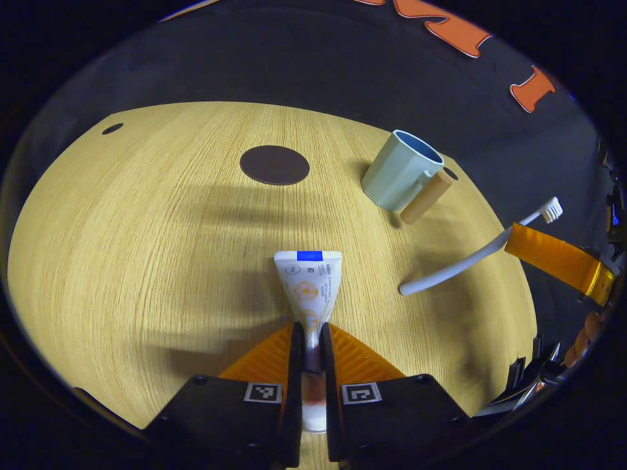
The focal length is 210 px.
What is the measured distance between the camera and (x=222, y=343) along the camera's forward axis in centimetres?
13.4

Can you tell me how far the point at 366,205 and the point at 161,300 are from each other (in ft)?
0.886

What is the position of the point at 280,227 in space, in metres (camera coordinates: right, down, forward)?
(-0.034, -0.009, 0.215)

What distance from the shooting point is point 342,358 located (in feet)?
0.320

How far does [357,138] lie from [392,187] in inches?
8.69

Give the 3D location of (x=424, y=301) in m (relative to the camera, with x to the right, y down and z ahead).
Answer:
(0.133, 0.090, 0.212)

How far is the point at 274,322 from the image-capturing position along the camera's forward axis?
0.513 ft

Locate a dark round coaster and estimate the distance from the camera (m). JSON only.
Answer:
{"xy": [274, 164], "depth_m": 0.270}

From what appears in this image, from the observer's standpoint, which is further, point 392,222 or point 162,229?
point 392,222

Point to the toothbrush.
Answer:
(467,257)

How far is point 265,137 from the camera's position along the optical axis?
30.9cm

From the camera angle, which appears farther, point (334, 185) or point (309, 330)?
point (334, 185)

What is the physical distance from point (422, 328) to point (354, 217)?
17.4 cm

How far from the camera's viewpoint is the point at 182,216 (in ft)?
0.612

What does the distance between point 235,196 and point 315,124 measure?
285mm

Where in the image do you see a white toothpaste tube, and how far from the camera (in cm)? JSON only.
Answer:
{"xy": [309, 281], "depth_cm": 13.1}

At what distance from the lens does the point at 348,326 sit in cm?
17.2

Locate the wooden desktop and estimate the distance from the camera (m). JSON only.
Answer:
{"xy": [142, 249], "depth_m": 0.152}

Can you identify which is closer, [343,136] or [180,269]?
[180,269]

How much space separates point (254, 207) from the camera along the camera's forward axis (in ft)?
0.723

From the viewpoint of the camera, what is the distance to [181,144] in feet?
0.816
